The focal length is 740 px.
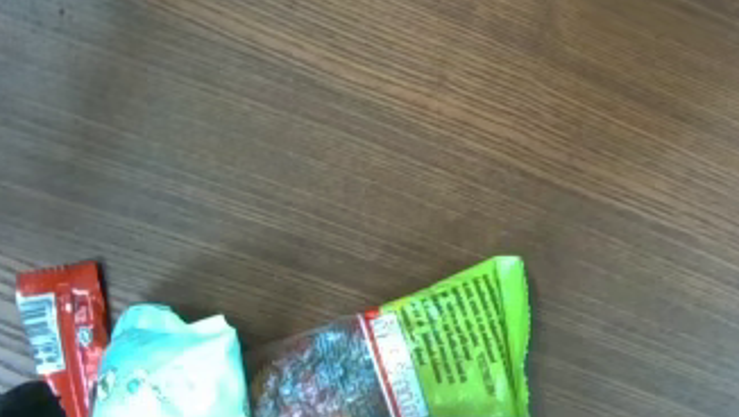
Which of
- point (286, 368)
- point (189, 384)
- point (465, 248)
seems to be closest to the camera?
point (189, 384)

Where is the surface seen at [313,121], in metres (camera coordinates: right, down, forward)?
(-0.024, -0.040, 0.336)

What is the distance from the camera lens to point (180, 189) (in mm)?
332

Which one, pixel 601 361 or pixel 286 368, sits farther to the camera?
pixel 601 361

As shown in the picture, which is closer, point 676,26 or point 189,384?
point 189,384

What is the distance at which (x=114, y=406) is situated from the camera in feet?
0.93

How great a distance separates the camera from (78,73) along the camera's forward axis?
326 millimetres

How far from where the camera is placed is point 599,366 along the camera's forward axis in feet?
1.16

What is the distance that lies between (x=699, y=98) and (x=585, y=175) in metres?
0.07

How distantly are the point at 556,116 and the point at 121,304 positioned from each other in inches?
8.45

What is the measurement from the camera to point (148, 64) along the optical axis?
1.078ft

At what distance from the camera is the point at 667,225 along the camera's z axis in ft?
1.16

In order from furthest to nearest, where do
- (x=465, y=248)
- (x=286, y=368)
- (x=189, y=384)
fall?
1. (x=465, y=248)
2. (x=286, y=368)
3. (x=189, y=384)

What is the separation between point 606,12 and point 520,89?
5.8 cm

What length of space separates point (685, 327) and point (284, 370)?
7.70 inches

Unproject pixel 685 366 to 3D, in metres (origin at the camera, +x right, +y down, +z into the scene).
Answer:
(0.157, 0.078, 0.357)

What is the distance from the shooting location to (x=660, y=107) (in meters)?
0.35

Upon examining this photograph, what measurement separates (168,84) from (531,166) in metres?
0.17

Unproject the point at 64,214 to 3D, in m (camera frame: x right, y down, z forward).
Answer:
(-0.129, 0.002, 0.329)

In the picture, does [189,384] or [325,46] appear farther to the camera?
[325,46]

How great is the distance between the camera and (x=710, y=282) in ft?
1.17

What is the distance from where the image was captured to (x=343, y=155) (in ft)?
1.11

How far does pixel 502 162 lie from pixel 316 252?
0.10 metres
